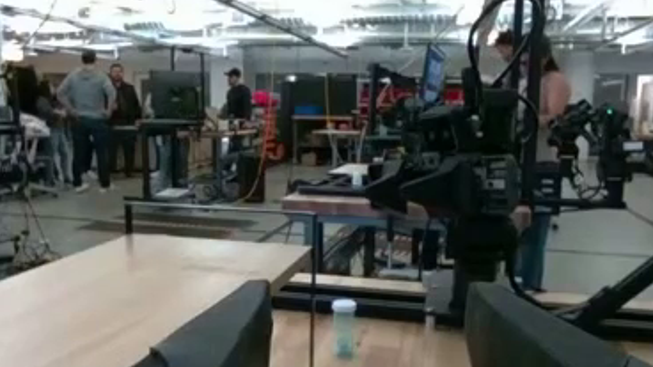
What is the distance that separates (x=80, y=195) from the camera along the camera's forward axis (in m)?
4.668

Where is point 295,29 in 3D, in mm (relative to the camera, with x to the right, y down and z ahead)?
(-261, -1286, 4876)

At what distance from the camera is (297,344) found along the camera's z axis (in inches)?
26.21

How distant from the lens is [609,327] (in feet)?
2.267

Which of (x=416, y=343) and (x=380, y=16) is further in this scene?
(x=380, y=16)

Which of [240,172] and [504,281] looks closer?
[504,281]

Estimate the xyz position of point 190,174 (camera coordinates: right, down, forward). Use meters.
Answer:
(-1.144, -0.071, 4.857)

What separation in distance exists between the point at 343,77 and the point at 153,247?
4137 millimetres

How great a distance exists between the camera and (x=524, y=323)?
0.086 metres

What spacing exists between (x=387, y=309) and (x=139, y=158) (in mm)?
4316

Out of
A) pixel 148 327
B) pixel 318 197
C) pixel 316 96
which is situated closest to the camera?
pixel 148 327

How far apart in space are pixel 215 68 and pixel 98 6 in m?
1.075

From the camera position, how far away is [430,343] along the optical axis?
67.2cm

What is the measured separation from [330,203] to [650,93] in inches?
150.56

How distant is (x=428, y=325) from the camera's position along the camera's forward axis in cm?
72.1

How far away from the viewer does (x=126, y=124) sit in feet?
15.064

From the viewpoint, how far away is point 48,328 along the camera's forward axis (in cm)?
32.8

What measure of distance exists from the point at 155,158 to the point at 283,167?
106.4cm

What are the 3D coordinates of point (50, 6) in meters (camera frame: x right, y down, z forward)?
(-2.272, -1.457, 4.777)

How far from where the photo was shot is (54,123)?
14.942ft

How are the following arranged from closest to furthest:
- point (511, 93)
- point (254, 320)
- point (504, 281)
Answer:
point (254, 320), point (511, 93), point (504, 281)

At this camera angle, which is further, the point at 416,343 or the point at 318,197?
the point at 318,197

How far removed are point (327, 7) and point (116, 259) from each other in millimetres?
4573
